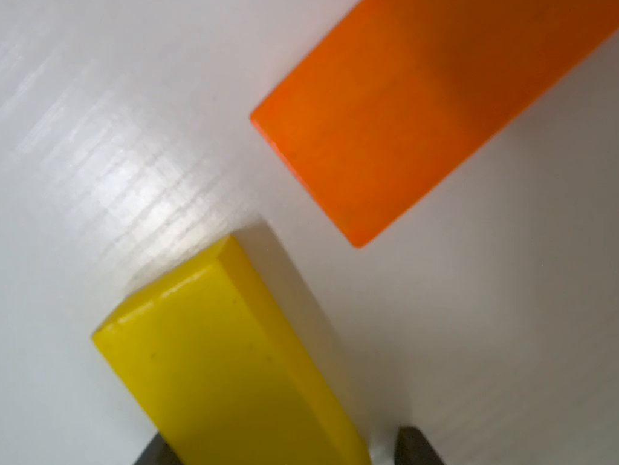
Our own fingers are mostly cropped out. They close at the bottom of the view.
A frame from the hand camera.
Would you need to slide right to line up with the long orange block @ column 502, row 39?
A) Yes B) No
A
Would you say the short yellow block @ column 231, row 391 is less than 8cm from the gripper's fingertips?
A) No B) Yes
B
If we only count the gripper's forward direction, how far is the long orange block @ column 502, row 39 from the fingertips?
0.6cm
